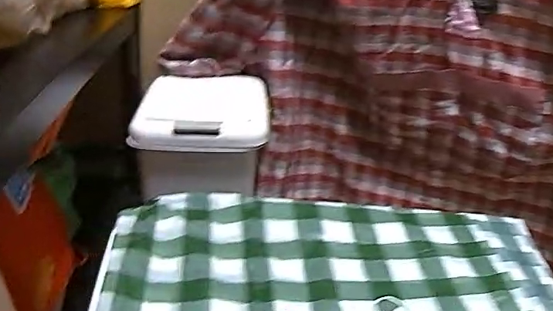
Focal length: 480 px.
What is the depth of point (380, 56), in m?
0.76
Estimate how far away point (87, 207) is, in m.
0.82
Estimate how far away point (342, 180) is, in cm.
91.5
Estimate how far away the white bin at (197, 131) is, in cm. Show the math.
Actual span ~ 19.3 cm
Edge pixels: (128, 138), (268, 136)
Apparent span = sqrt((268 - 128)**2 + (138 - 136)**2) = 140 px
Distance from the camera = focal length * actual span / apparent span = 480 * 19.3 / 140 = 66.2 cm
